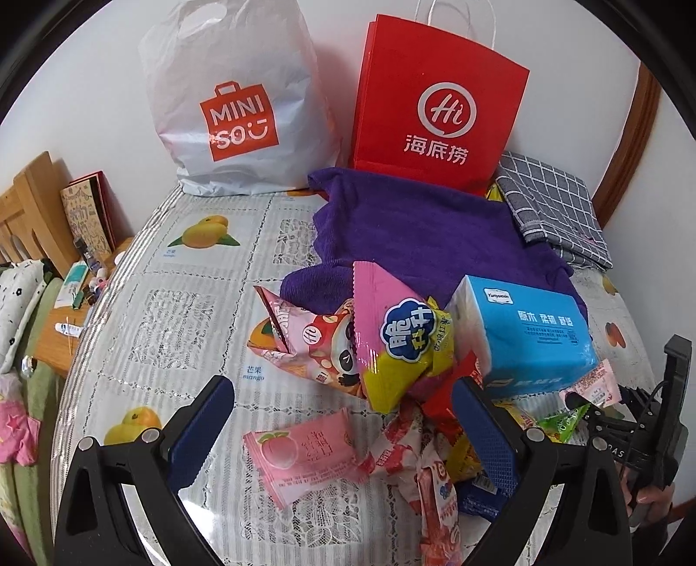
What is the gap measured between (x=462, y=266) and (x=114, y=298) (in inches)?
15.63

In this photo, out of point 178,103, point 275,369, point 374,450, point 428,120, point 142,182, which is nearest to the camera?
point 374,450

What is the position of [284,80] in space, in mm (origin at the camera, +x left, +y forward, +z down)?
(64, 214, -243)

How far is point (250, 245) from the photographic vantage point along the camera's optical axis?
276 mm

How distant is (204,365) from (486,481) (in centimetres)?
22.4

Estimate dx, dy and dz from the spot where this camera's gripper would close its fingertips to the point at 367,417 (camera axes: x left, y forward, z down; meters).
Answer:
(-0.019, 0.051, 0.049)

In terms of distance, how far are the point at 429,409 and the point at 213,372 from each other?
0.157m

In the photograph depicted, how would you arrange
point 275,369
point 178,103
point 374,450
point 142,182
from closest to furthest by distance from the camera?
point 374,450 < point 275,369 < point 178,103 < point 142,182

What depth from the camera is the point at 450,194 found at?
355 millimetres

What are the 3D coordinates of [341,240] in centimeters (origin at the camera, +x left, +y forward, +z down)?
(0.1, 25.9, -6.1)

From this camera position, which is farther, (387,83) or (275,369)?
(387,83)

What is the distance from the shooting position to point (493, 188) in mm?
375

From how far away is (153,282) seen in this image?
8.91 inches

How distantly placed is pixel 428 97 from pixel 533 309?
0.928 feet

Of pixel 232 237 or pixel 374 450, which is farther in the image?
pixel 232 237

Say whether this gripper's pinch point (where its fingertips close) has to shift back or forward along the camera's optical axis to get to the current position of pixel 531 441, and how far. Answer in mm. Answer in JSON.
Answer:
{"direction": "back", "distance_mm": 72}

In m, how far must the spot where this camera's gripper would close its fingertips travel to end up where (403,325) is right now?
0.053

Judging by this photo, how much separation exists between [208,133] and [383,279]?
291 mm

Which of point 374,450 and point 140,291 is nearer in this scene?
point 374,450

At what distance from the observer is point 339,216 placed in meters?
0.281

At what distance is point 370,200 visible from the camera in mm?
349

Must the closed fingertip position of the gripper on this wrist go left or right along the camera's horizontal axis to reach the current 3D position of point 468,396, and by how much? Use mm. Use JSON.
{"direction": "right", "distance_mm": 49}

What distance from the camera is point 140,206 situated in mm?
464

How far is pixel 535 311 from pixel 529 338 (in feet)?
0.109

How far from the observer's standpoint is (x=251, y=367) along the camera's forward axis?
19.3cm

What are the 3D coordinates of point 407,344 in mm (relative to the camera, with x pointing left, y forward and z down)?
(-39, 156, 25)

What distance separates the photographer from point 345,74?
31.3 centimetres
